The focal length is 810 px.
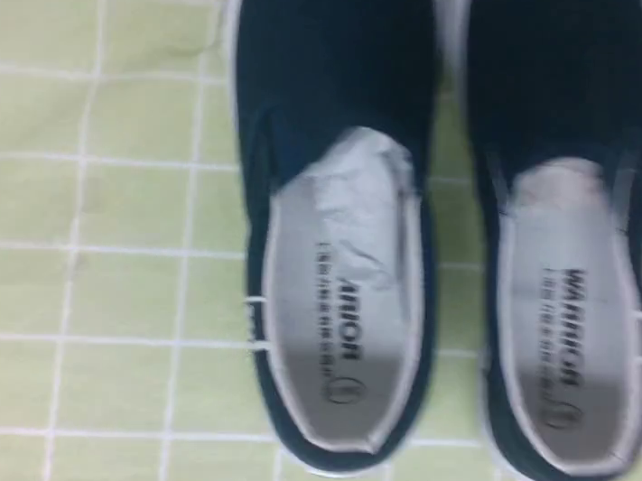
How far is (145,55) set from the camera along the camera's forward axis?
383 millimetres

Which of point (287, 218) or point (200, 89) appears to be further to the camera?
point (200, 89)

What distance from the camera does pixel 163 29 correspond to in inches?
15.13

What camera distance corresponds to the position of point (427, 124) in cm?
31.8

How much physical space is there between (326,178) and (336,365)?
77 mm

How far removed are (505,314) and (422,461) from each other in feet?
0.295

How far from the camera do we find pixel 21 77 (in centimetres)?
38.4

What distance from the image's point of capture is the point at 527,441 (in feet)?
0.926

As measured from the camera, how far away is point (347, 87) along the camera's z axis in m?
0.299

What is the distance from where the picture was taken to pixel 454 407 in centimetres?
35.3

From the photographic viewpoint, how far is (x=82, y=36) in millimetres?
385

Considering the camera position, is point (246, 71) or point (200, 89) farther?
point (200, 89)

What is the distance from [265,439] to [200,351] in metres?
0.048

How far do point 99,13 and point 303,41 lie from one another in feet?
0.388

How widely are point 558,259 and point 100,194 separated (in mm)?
204

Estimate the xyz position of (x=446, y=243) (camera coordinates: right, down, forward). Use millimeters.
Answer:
(57, 1, 366)

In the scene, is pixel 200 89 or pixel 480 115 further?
pixel 200 89

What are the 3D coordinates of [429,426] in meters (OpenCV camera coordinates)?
(0.047, 0.082, 0.352)

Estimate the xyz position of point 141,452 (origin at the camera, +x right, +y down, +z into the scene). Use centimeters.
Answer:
(-7.7, 9.1, 35.5)

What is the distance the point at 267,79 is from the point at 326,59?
0.029 metres

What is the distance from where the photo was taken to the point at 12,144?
1.247 feet
